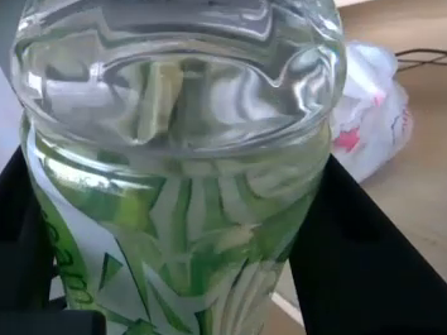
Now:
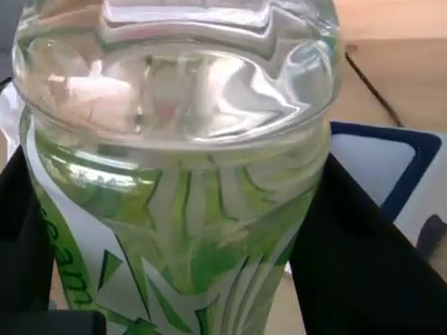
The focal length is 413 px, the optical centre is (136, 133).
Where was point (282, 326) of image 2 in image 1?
out of view
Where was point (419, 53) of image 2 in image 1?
out of view
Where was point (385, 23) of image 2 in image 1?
out of view
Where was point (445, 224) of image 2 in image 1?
out of view
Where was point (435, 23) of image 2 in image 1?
out of view
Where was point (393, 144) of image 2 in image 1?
out of view
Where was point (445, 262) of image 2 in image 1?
out of view
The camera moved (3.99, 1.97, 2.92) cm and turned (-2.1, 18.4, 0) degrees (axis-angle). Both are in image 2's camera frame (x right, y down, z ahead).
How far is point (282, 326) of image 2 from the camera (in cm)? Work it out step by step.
In image 1: out of view, so can't triangulate
Estimated depth ≈ 28.1 cm
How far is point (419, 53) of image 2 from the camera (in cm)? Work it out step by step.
In image 1: out of view, so can't triangulate
Estimated depth ≈ 52.4 cm
